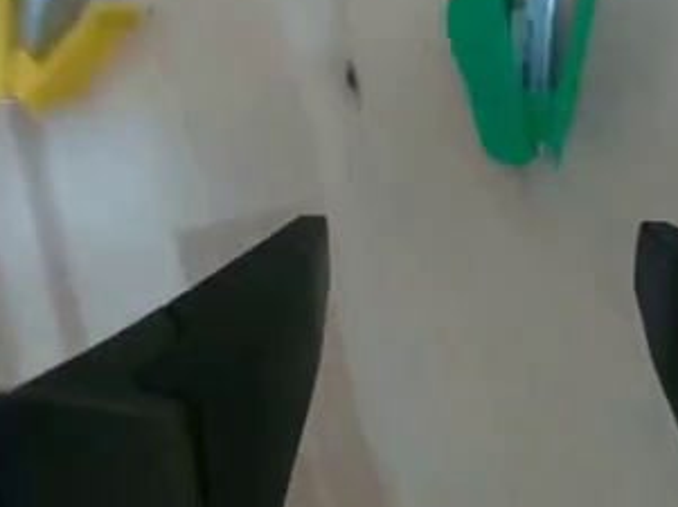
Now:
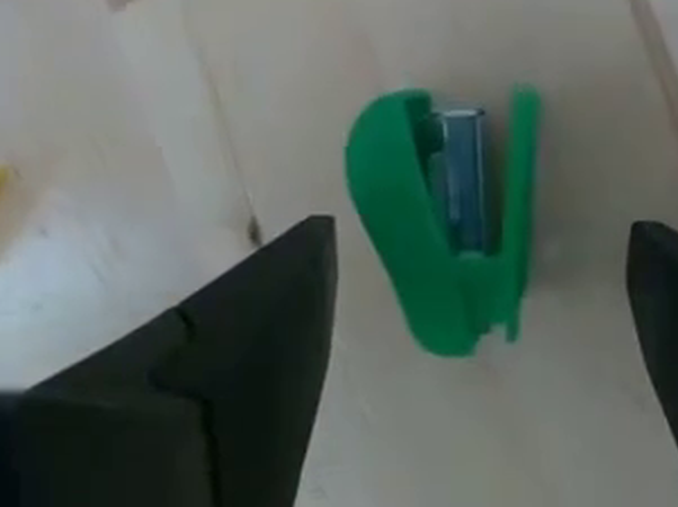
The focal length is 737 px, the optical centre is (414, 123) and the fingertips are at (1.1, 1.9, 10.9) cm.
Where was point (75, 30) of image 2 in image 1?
out of view
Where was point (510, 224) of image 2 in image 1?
[567, 71]
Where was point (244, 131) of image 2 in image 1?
out of view
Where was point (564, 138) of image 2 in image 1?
[615, 11]
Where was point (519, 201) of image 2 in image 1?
[576, 55]
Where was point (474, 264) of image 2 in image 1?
[537, 99]
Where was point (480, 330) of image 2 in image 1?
[536, 148]
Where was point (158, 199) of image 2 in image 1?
[272, 43]
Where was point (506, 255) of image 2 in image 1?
[562, 95]
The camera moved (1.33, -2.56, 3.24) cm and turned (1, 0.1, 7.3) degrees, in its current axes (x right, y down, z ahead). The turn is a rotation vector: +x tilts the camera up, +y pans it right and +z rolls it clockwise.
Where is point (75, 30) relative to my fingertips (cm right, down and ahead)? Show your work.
Same point in image 1: out of view, so can't triangulate
Depth ≈ 14.2 cm
Right of the camera = (x - centre x) * depth / focal length = (75 - 414) * 14.2 / 737 = -6.5 cm
Down from the camera = (y - centre y) * depth / focal length = (30 - 123) * 14.2 / 737 = -1.8 cm
From the fingertips = (right, down, depth) - fingertips = (-6.5, -1.8, 14.2) - (1.1, 1.9, 10.9) = (-7.6, -3.7, 3.3) cm
Between the fingers? no
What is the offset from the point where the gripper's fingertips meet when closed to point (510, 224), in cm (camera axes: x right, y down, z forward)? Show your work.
Same point in image 1: (567, 71)
Lens distortion: small
Corrected for the turn = (567, 71) rotated by (-1, -0.1, -7.3) degrees = (558, 65)
Disparity in y = 65 - 224 = -159 px
Pixels from centre = 65 - 123 = -58 px
Depth = (focal length * move down - pixels from centre * move ahead) / disparity = (737 * (-2.56) - (-58) * 3.24) / (-159) = (-1886.72 - (-187.92)) / (-159) = -1698.8 / (-159) = 10.7 cm
Right of the camera = (x - centre x) * depth / focal length = (510 - 414) * 10.7 / 737 = 1.4 cm
Down from the camera = (y - centre y) * depth / focal length = (224 - 123) * 10.7 / 737 = 1.5 cm
From the fingertips = (right, down, depth) - fingertips = (1.4, 1.5, 10.7) - (1.1, 1.9, 10.9) = (0.3, -0.4, -0.2) cm
Between the fingers? yes
